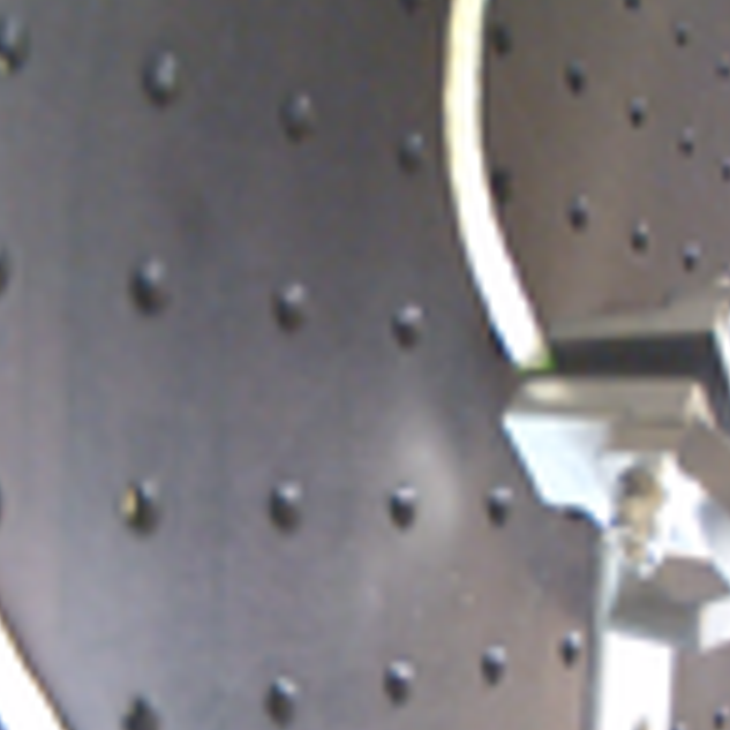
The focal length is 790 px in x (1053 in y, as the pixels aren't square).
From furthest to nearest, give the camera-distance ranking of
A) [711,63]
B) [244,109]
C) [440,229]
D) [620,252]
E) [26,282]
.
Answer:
[711,63], [620,252], [440,229], [244,109], [26,282]

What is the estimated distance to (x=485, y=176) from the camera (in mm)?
154

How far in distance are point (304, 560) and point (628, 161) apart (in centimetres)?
11.1

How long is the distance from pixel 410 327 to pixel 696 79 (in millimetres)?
120

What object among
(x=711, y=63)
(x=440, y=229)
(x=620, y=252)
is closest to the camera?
(x=440, y=229)

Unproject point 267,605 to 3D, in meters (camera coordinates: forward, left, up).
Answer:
(0.121, 0.015, -0.028)

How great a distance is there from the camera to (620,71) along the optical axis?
0.183 meters

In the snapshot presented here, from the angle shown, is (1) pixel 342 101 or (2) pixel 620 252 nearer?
(1) pixel 342 101

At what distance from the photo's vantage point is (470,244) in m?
0.143

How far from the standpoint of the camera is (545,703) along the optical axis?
0.519ft

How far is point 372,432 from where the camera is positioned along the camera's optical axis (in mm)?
135

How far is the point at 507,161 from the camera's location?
0.157m

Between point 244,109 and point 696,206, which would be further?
point 696,206

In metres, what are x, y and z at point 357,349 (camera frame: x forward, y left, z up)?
(0.134, 0.001, 0.002)

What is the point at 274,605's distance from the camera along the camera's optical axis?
12.2 cm

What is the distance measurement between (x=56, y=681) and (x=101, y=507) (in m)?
0.019

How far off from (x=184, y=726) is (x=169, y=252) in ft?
0.175

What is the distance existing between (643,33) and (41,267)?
0.156 m

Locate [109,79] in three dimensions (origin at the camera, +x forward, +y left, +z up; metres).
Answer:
(0.110, 0.038, 0.032)

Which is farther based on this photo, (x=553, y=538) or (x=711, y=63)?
(x=711, y=63)

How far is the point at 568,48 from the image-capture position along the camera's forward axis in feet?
0.561

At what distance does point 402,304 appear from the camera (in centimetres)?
14.0

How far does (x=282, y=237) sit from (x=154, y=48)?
0.030m
